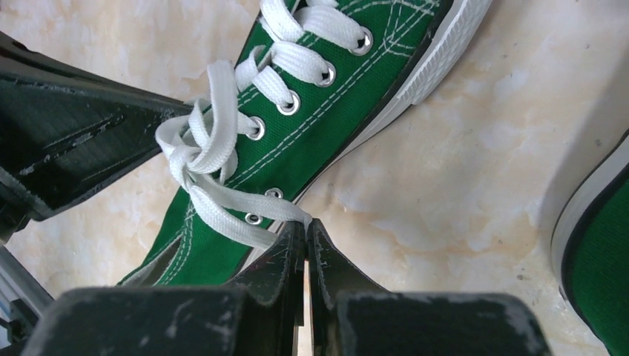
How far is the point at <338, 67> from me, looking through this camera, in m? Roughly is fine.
Approximately 0.12 m
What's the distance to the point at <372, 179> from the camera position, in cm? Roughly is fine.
Approximately 17 cm
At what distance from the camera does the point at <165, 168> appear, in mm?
Approximately 256 mm
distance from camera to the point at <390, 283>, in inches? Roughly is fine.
Approximately 7 in
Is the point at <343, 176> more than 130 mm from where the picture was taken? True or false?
True
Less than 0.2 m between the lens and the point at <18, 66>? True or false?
True
